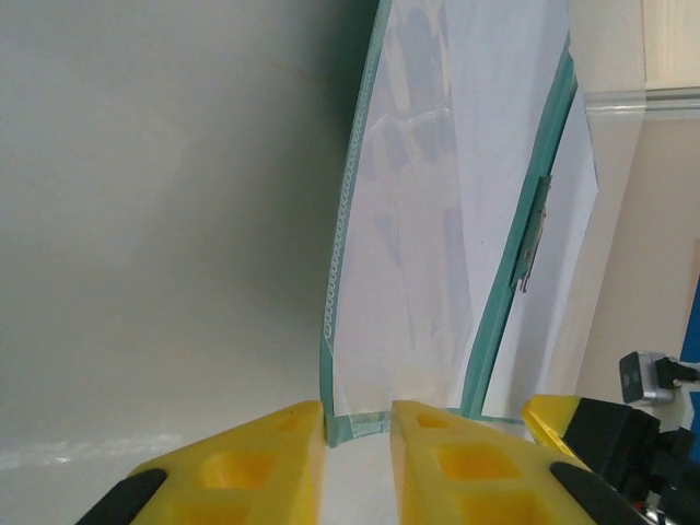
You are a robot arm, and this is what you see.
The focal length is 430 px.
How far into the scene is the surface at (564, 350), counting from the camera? about 56.5 cm
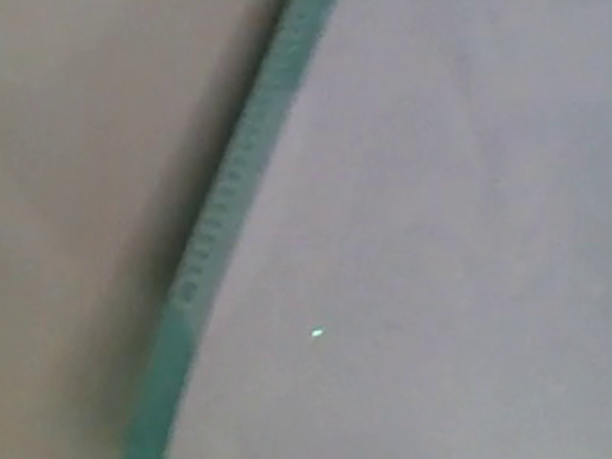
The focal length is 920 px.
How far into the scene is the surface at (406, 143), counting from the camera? about 13.7 cm
